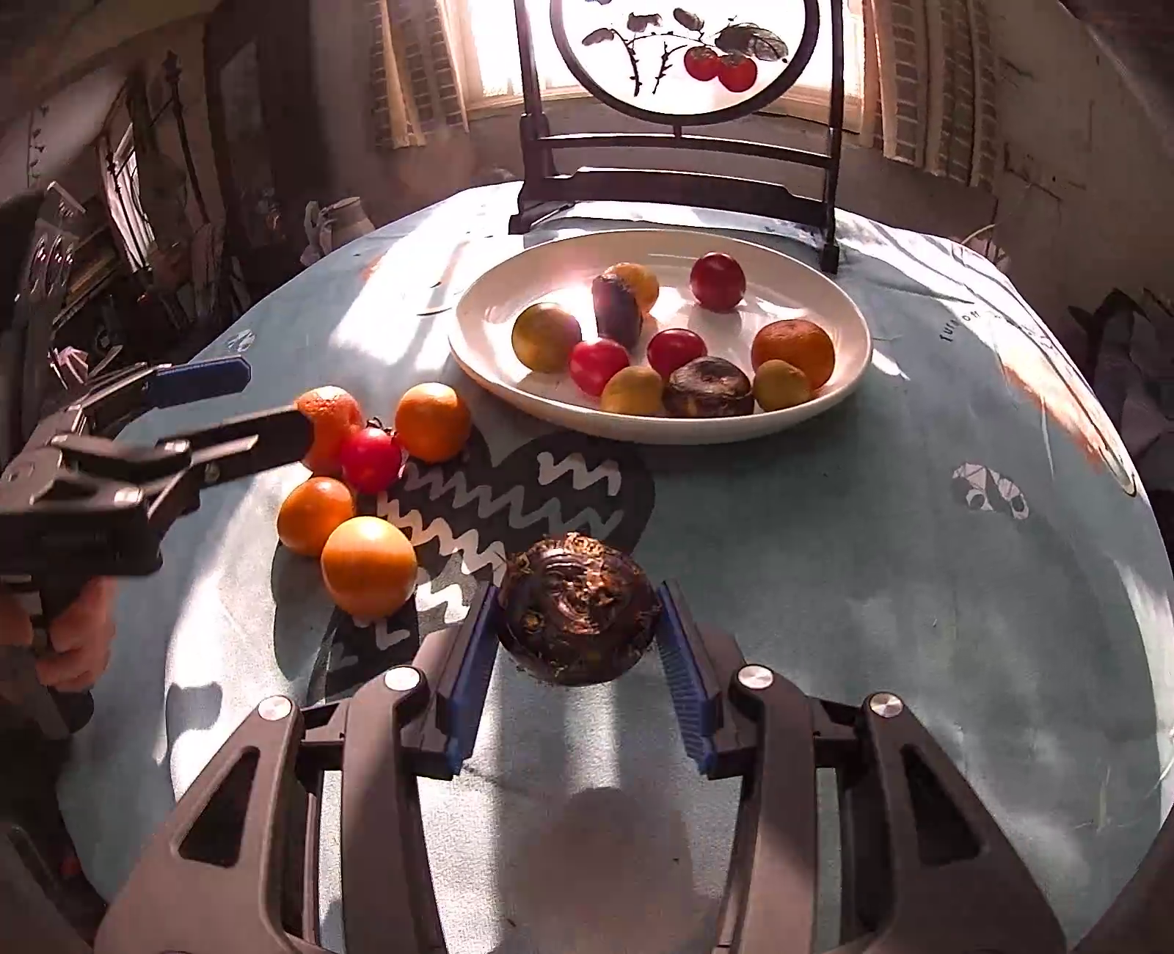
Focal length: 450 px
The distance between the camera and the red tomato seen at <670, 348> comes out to 221 mm.
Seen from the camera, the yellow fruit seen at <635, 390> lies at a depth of 195 mm.
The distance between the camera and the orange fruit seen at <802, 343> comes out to 195 mm.
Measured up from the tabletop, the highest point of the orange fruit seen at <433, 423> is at 32 mm.
